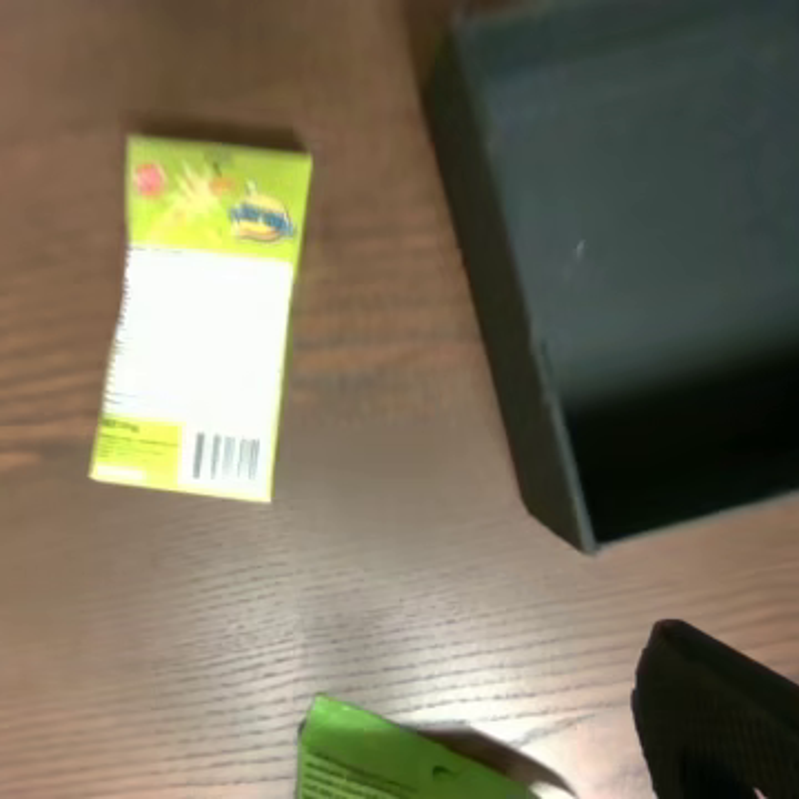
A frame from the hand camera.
In the gripper's forward direction, the gap from the tips to the box at pixel (724, 158) measures 27.4cm.
The side offset from the fingertips to the box at pixel (724, 158) works out to 19.7cm to the right.
From the fingertips, the distance to the small yellow-green carton at pixel (216, 196) comes to 24.4cm.
In the gripper's own frame, the box at pixel (724, 158)'s up/down displacement from the approach line is 2.8cm up.
